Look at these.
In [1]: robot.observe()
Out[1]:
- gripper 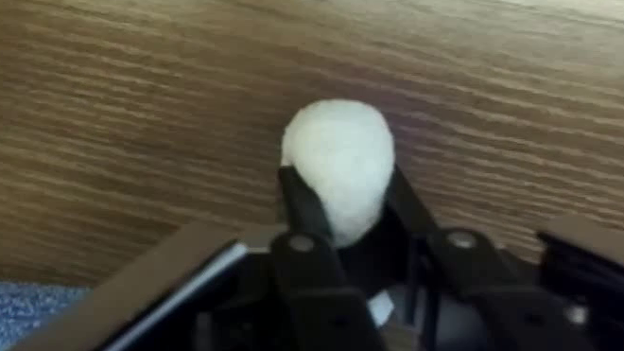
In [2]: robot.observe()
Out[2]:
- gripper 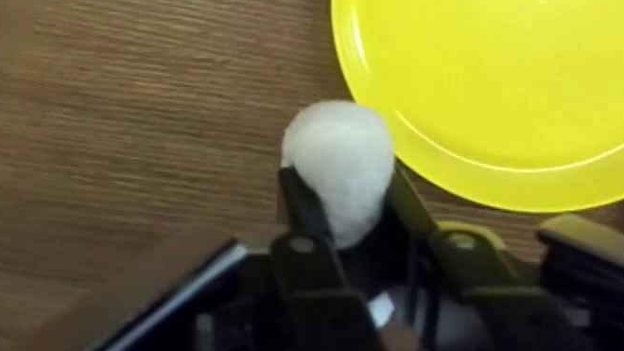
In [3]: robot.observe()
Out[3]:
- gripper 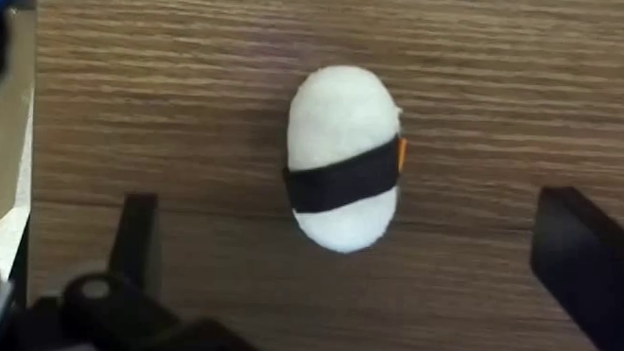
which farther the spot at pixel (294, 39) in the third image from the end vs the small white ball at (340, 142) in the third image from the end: The spot at pixel (294, 39) in the third image from the end
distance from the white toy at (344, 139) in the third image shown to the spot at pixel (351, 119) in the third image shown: 6 millimetres
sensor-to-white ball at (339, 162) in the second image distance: 156 millimetres
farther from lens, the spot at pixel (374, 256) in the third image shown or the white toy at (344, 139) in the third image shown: The spot at pixel (374, 256) in the third image shown
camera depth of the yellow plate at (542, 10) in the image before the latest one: 317 millimetres
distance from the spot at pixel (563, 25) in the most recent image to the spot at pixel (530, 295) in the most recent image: 90 millimetres
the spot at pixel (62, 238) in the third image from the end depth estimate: 212 millimetres
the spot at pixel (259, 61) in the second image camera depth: 306 millimetres
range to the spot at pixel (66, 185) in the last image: 224 millimetres
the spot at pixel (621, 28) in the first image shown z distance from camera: 199 millimetres
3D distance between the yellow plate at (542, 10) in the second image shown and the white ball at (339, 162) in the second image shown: 200 millimetres
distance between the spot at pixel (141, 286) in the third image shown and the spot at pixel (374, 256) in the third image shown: 129 millimetres
